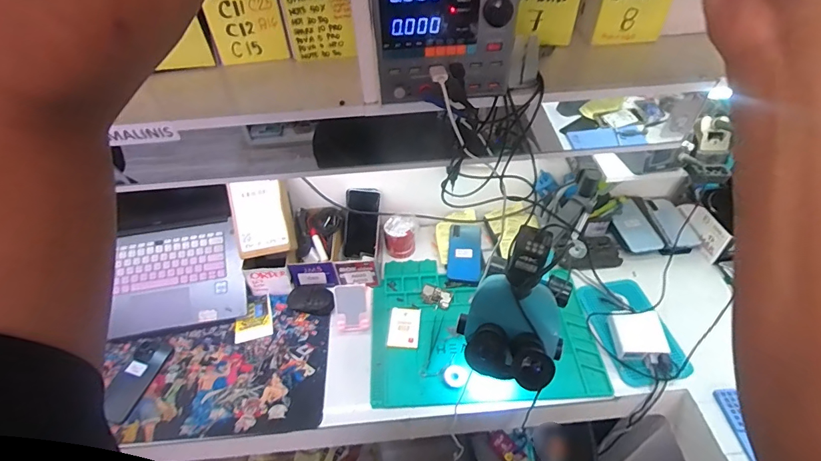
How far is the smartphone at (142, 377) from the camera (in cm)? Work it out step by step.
Edge pixels: (166, 342), (109, 423)
True size across the line of sight ~ 19.9 cm
Apparent size = sqrt((166 - 109)**2 + (423 - 342)**2) = 99 px
Focal length ~ 420 px
Distance from the camera = focal length * true size / apparent size = 420 * 19.9 / 99 = 84.4 cm
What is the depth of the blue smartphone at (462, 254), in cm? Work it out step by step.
Edge pixels: (469, 224), (463, 283)
True size across the line of sight ~ 14.5 cm
Apparent size = sqrt((469 - 463)**2 + (283 - 224)**2) = 59 px
Distance from the camera = focal length * true size / apparent size = 420 * 14.5 / 59 = 103.2 cm
